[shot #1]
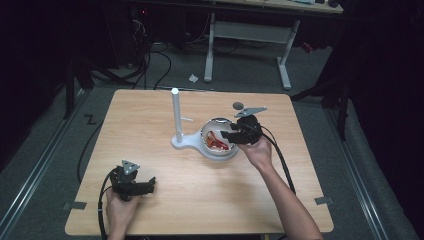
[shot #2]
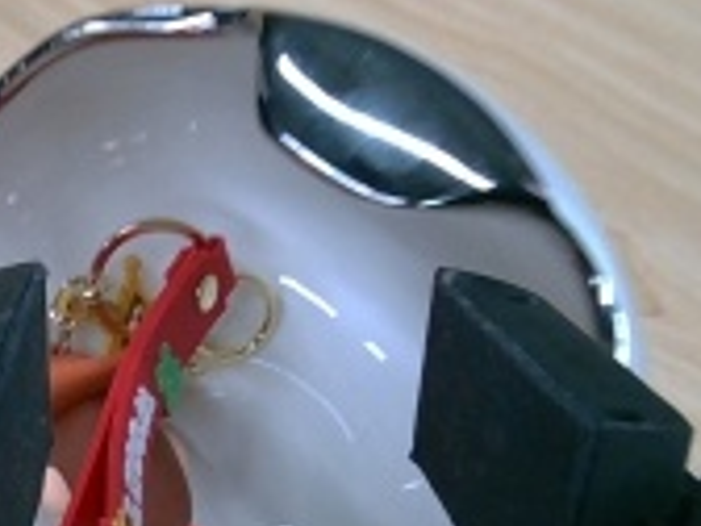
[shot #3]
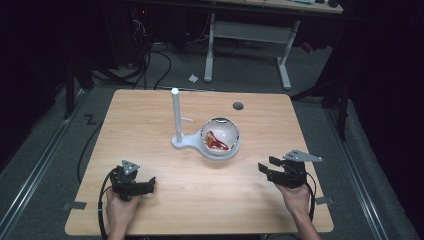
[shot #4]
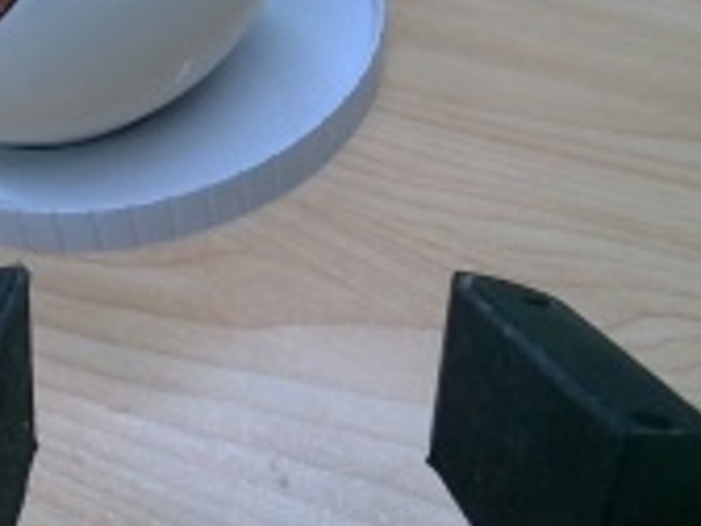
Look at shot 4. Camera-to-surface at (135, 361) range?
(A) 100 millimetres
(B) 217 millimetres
(B)
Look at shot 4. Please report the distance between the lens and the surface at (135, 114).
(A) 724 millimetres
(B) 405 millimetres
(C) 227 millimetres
(C)
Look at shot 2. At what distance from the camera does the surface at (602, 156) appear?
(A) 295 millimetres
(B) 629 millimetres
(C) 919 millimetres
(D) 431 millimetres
(A)
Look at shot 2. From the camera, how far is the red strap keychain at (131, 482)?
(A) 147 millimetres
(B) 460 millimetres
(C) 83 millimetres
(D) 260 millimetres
(A)
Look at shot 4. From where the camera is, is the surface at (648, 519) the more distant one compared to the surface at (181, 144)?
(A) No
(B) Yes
(A)
